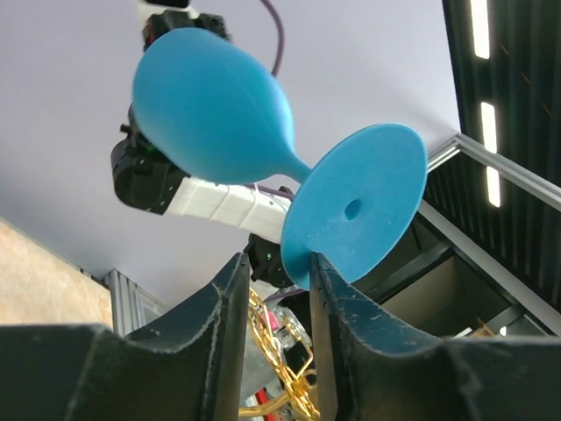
[INFO] point (132, 62) distance to camera: 65.8 cm
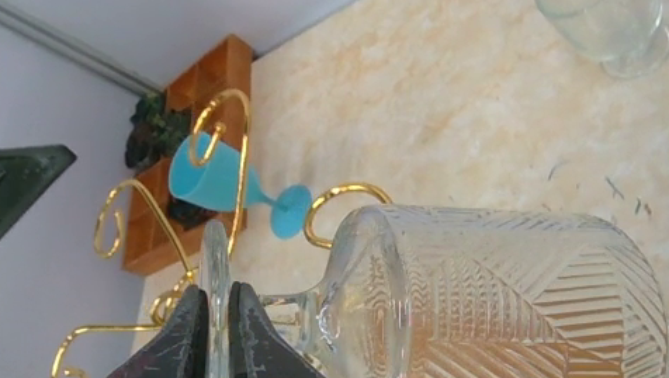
[INFO] point (142, 170) distance to camera: 102.9 cm
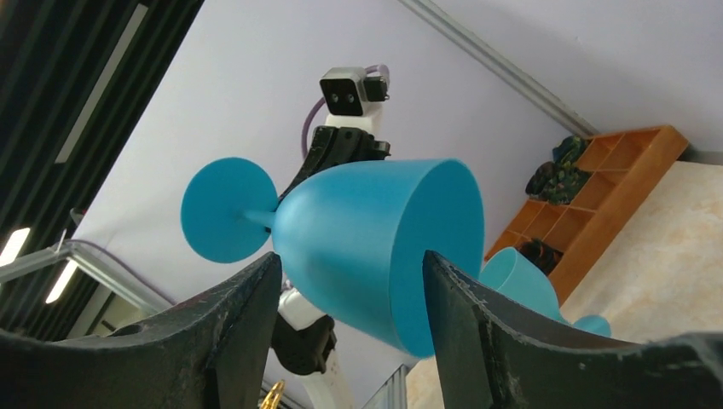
[INFO] point (347, 234) distance to camera: 14.4 cm
